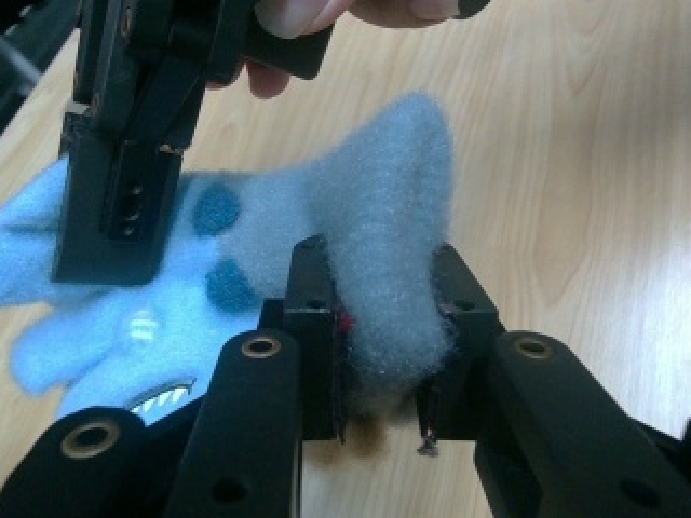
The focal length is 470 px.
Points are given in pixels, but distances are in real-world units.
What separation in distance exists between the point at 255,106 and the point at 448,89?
135 millimetres

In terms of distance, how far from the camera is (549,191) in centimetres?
24.2

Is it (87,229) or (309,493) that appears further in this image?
(309,493)

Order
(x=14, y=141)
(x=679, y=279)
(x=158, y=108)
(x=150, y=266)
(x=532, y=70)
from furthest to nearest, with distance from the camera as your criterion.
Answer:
(x=14, y=141) → (x=532, y=70) → (x=679, y=279) → (x=150, y=266) → (x=158, y=108)

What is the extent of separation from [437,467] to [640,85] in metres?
0.22

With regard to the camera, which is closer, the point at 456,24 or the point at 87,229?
the point at 87,229

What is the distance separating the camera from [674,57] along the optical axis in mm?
258

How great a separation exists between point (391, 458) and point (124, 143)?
0.17 meters

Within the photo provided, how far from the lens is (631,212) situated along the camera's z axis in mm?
226

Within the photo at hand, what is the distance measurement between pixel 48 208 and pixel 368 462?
0.529 ft

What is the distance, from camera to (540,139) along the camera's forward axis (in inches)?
10.12

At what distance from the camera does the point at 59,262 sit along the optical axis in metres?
0.12

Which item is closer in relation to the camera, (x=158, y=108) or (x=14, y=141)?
(x=158, y=108)

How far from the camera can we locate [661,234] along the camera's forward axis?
21.7 centimetres

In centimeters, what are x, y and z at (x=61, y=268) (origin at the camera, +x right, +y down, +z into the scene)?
(-7.5, 0.3, 11.9)

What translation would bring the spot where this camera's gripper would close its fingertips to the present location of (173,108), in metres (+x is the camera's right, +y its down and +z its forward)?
(-0.048, -0.044, 0.001)

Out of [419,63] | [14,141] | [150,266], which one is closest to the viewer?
[150,266]

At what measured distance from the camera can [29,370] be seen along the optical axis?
0.12 m

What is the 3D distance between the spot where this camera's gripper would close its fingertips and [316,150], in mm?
202

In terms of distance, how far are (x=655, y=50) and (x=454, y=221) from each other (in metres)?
0.15

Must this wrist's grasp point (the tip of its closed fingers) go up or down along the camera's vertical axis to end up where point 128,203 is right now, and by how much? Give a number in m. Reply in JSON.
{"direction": "up", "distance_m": 0.021}

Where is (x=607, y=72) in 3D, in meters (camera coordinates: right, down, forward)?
(0.145, -0.104, 0.265)

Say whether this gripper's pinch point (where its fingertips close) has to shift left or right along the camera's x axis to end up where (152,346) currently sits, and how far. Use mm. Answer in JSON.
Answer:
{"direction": "left", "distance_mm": 58}

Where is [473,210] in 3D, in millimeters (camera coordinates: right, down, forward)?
(67, -26, 249)

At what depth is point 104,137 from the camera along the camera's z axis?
4.53 inches

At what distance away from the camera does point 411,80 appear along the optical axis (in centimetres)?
30.2
